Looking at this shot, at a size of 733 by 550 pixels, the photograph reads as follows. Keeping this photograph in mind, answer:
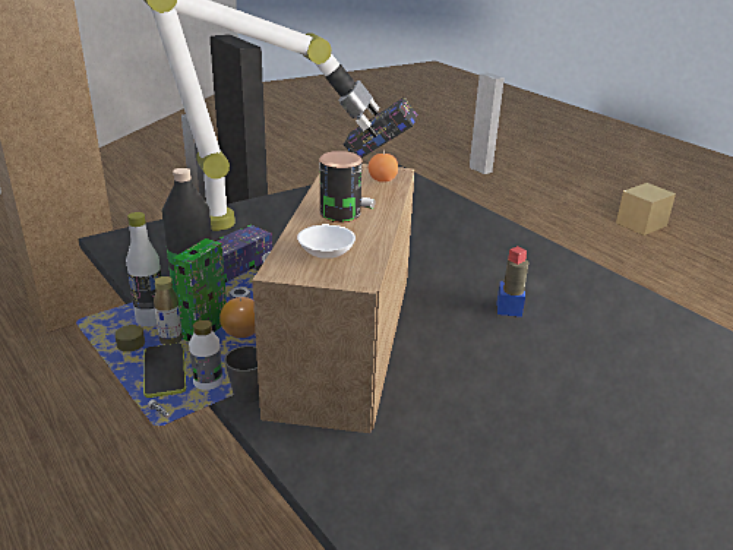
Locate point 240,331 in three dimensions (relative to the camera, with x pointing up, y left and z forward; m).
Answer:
(-0.109, 0.242, 1.340)

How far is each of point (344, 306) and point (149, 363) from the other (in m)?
0.459

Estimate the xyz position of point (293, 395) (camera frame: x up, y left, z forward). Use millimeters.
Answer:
(-199, 120, 1137)

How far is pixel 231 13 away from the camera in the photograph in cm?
160.0

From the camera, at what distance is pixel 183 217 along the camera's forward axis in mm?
1308

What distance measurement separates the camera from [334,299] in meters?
1.031

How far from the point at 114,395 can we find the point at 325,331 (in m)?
1.632

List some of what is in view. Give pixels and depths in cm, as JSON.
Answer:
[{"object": "bowl", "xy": [326, 240], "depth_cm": 114.5}, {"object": "cup", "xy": [243, 379], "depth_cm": 117.3}, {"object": "bottle", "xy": [205, 356], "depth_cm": 120.2}]

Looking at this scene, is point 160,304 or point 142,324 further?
point 142,324

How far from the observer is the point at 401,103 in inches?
71.62

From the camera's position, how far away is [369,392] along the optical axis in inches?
43.63

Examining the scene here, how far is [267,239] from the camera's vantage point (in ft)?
5.336

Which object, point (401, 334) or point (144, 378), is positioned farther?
point (401, 334)

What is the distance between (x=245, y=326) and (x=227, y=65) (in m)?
1.615

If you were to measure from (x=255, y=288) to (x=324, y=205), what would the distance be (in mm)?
241

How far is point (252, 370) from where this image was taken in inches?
45.88

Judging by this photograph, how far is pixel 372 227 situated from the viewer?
121.0 centimetres
